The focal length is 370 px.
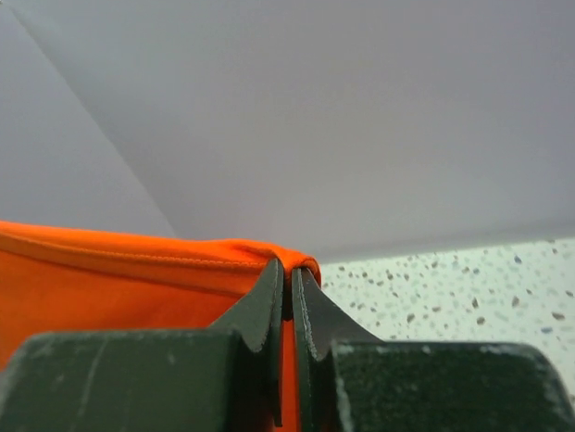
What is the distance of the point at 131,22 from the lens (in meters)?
0.80

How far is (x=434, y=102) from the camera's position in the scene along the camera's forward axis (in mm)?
717

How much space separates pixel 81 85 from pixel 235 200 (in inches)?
19.67

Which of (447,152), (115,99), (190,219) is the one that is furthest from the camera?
(190,219)

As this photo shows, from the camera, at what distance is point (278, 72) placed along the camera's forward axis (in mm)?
772

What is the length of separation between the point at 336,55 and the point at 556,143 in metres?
0.46

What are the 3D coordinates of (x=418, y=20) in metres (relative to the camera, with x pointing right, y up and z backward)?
(0.229, 0.343, -0.637)

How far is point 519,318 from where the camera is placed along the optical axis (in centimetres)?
69.4

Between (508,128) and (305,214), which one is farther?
(305,214)

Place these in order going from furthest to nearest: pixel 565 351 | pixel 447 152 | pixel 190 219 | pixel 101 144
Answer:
pixel 190 219
pixel 101 144
pixel 447 152
pixel 565 351

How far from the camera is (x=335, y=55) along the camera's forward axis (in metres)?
0.71

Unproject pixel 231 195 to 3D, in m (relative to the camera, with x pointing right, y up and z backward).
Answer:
(-0.161, 0.059, -1.043)

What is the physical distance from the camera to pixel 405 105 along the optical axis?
73.8 cm

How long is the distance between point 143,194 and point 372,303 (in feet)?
2.49

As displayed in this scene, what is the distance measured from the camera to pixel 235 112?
0.86 m

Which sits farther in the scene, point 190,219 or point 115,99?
point 190,219

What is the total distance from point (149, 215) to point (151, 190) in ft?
0.26

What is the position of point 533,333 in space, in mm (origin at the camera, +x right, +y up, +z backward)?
(458, -218, -661)

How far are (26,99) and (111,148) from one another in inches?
9.17

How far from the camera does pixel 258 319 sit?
0.08 metres

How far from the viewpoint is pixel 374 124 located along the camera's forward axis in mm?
783

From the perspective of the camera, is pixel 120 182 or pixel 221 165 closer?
pixel 221 165

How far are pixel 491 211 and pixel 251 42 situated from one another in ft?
2.13
